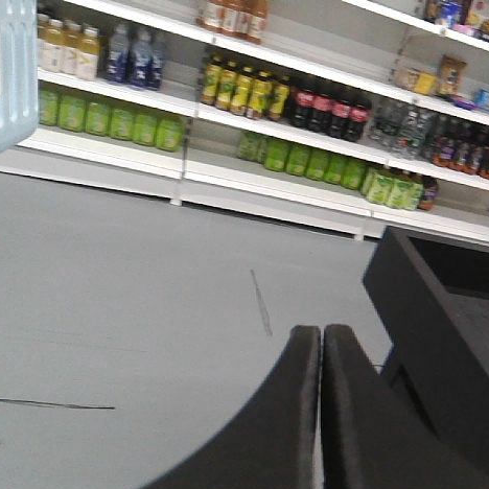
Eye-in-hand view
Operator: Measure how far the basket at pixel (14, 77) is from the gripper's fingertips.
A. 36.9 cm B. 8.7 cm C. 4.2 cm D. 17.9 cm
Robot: A
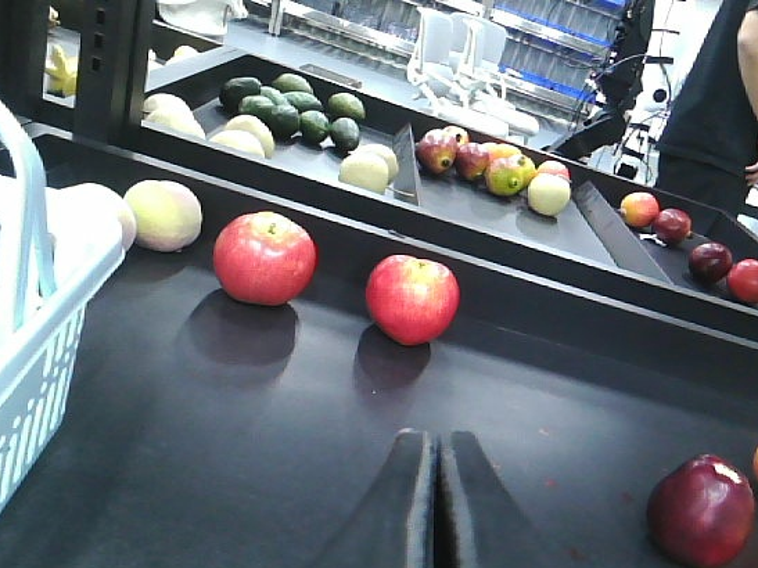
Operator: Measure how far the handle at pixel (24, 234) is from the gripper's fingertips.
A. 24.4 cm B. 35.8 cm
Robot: A
